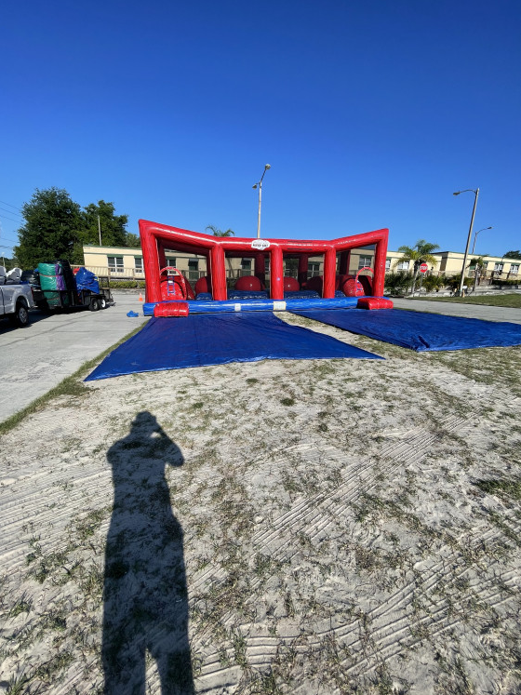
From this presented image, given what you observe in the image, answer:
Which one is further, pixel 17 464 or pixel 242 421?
pixel 242 421

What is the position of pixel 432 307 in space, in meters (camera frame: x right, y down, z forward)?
(9.07, -2.12, 15.39)

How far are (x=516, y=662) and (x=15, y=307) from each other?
11.4 metres

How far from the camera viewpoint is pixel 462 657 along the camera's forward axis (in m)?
1.20

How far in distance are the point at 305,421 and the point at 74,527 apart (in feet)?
7.01

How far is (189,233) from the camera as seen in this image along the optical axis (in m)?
10.3

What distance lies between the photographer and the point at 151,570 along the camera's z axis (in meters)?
1.55

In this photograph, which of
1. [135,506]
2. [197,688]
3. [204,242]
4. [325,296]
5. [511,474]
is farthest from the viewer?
[325,296]

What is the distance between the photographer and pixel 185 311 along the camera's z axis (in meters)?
9.99

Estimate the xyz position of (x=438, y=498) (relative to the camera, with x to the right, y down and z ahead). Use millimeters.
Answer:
(1265, 1069, 2068)

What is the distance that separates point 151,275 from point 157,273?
25 centimetres

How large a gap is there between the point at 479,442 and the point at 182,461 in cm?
275

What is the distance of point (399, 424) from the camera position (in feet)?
10.1

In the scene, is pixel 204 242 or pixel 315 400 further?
pixel 204 242

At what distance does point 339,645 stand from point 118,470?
185 cm

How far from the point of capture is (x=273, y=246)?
11.4 meters

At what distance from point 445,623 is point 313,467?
3.86ft

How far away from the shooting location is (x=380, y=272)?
1267 cm

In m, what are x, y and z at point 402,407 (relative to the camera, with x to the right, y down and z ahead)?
(1.68, 0.72, 3.46)

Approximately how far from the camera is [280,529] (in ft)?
5.98

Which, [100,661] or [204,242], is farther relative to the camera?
[204,242]

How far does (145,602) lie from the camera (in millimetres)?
1405

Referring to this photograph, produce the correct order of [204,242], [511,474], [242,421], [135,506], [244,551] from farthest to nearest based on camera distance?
[204,242], [242,421], [511,474], [135,506], [244,551]
